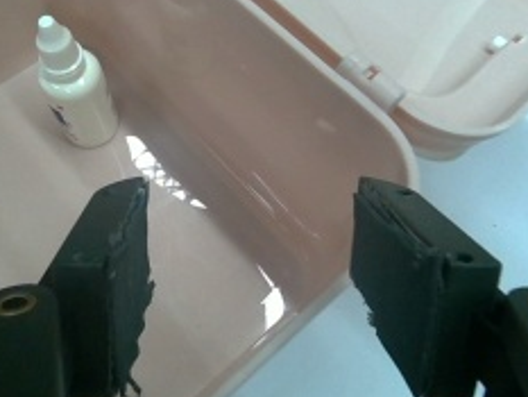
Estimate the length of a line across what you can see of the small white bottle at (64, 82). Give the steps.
Physical span ~ 2.8 cm
Opposite edges: (44, 90), (102, 70)
Span in pixels = sqrt((102 - 44)**2 + (90 - 70)**2) = 61 px
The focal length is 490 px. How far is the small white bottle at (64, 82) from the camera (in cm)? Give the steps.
Distance = focal length * physical span / span in pixels = 490 * 2.8 / 61 = 22.5 cm
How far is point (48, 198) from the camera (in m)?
0.261
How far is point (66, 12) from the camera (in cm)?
28.0
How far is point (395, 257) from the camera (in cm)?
8.1
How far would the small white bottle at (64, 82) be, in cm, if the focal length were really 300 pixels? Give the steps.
Distance = focal length * physical span / span in pixels = 300 * 2.8 / 61 = 13.8 cm
